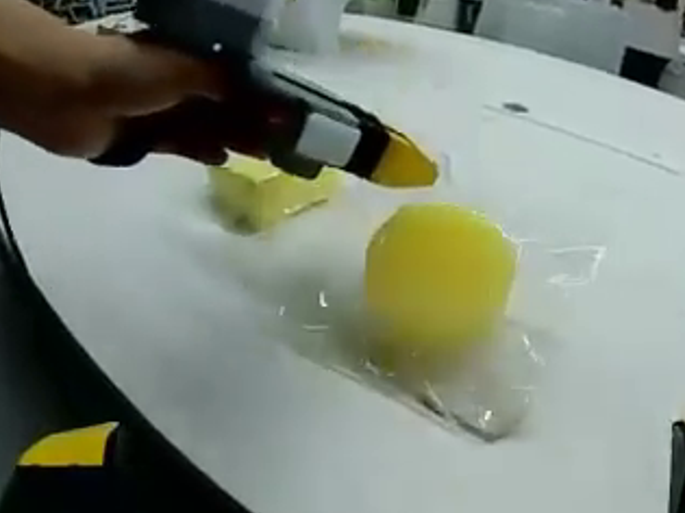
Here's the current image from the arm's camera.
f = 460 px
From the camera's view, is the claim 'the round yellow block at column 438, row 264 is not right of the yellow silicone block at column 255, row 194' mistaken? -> yes
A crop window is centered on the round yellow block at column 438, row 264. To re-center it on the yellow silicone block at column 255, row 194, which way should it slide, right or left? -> left
